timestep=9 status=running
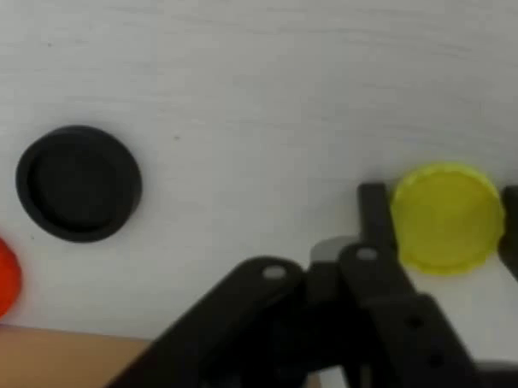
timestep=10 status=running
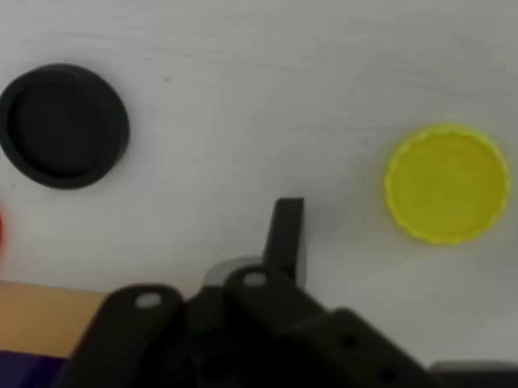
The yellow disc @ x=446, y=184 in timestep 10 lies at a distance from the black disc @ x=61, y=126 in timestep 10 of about 9.9 centimeters.
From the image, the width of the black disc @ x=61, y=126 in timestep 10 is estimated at 3.3 centimeters.
